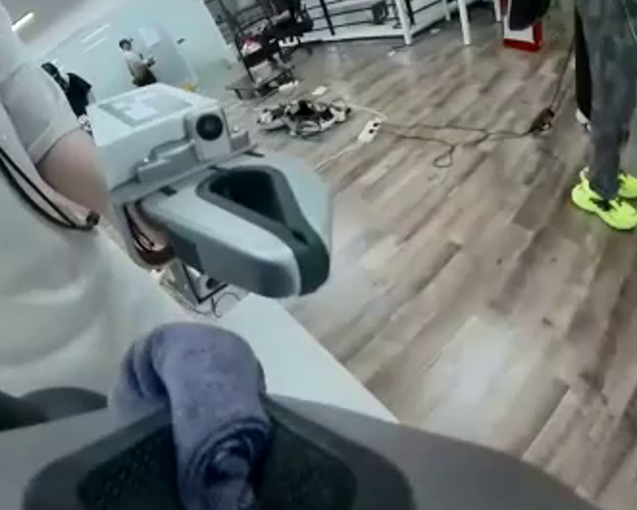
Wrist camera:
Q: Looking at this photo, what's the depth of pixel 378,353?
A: 1.050 m
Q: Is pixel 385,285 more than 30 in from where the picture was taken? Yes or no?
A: Yes
